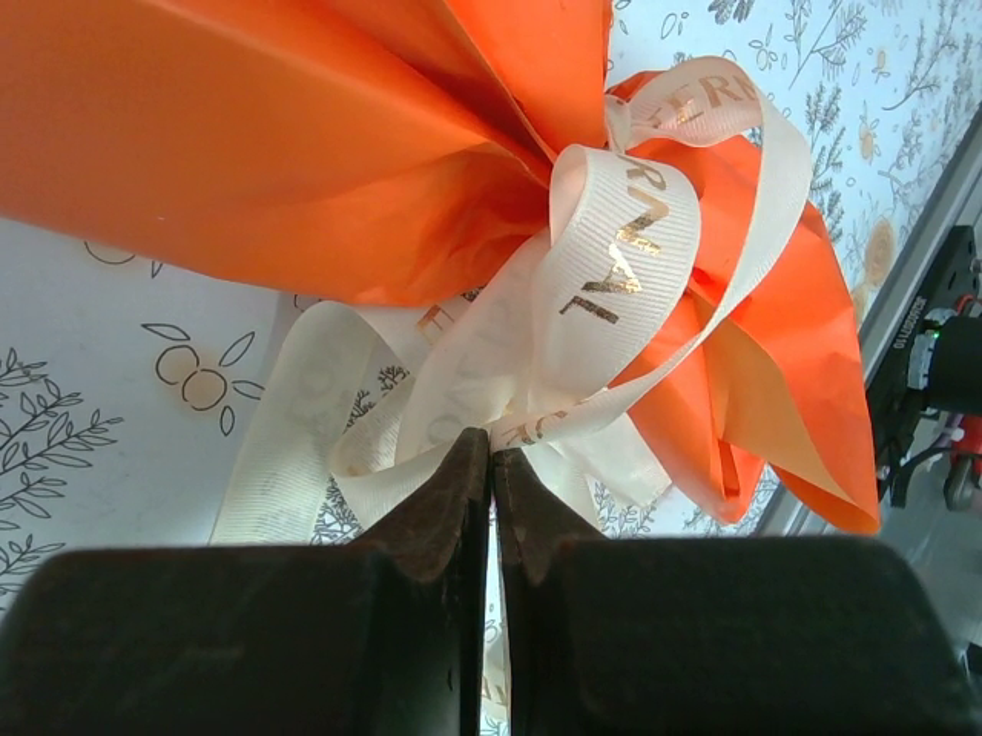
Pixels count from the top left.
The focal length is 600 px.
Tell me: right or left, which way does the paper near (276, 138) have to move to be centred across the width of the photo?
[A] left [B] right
[B]
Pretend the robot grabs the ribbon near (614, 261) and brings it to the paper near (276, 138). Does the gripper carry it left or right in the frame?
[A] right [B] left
[B]
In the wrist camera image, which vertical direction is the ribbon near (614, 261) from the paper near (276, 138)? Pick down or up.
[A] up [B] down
[B]
